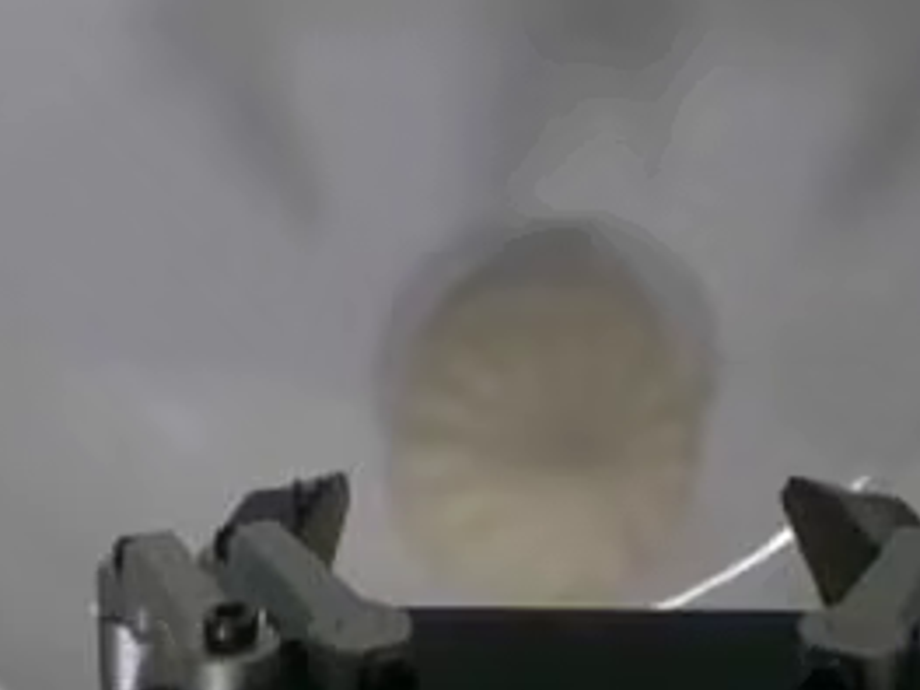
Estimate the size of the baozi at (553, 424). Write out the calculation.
True span ≈ 8.9 cm
Edge pixels: (422, 556), (662, 315)
Span in pixels = √((662 - 422)² + (556 - 315)²) = 340 px
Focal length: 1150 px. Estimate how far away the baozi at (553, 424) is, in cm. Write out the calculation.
Distance = focal length · true span / span in pixels = 1150 · 8.9 / 340 = 30.1 cm
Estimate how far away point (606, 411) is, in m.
0.30
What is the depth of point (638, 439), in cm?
30.5
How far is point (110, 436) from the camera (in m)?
0.29
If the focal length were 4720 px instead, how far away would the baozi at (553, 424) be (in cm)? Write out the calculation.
Distance = focal length · true span / span in pixels = 4720 · 8.9 / 340 = 123.6 cm
